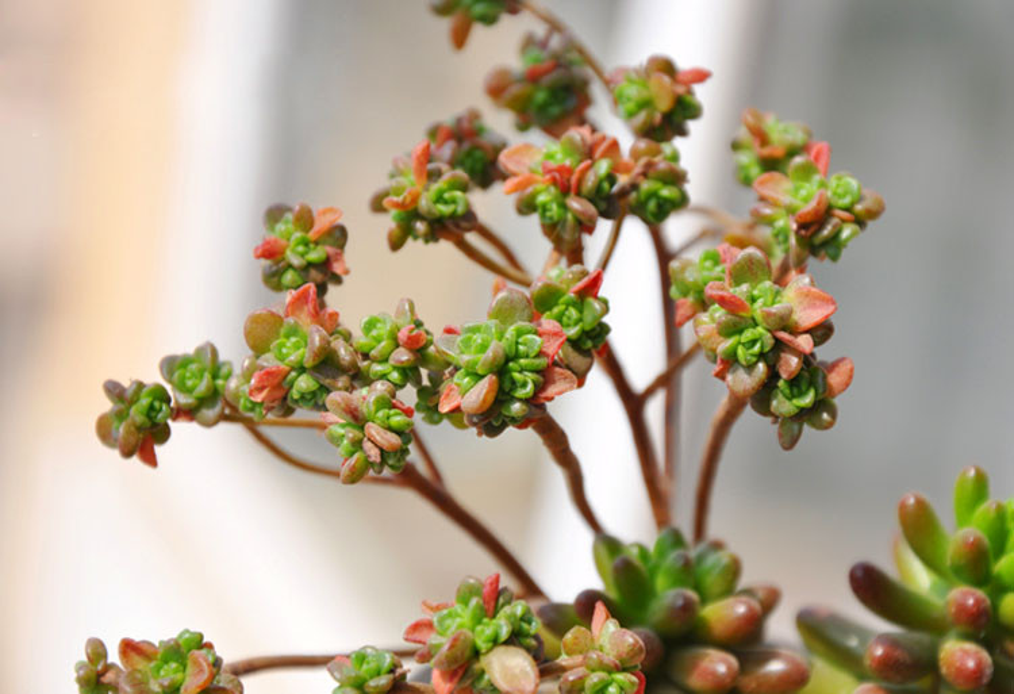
Find the depth of the thin stem located at (637, 434).
roughly 26.6 cm
What's the camera depth reading for the spot at pixel (807, 200)?
roughly 23.6 cm
What's farther from the viewpoint: the spot at pixel (755, 126) or the spot at pixel (283, 351)?
the spot at pixel (755, 126)
how far away is the green succulent rosette located at (503, 365) from the camera in this shot
roughly 20.3 cm
Camera distance of the spot at pixel (199, 368)?
roughly 22.9 cm
Distance from the spot at pixel (199, 368) to the thin stem located at (637, 434)?
roughly 7.8 cm
